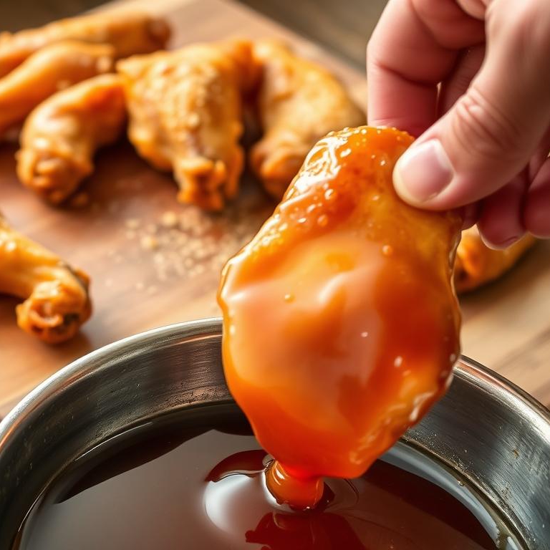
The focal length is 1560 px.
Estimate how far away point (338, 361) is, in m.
0.392
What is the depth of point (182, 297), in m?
0.579
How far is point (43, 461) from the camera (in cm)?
46.2
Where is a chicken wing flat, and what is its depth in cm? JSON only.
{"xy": [342, 311], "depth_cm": 39.1}
